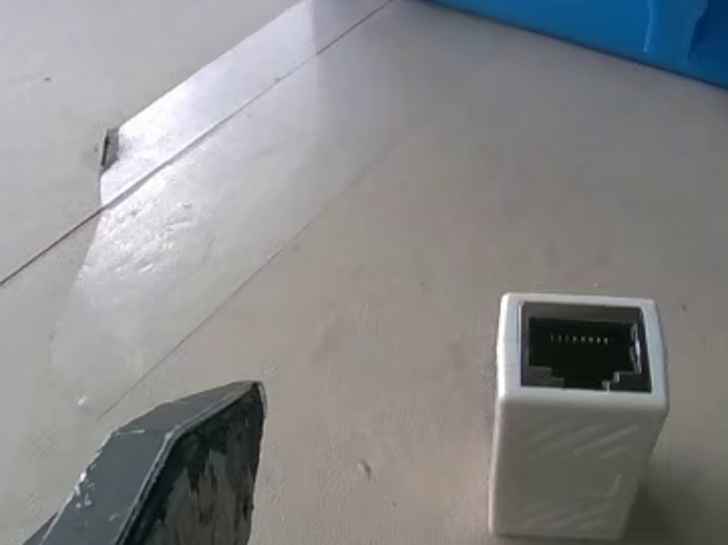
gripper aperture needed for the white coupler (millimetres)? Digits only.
21
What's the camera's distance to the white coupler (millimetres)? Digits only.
99
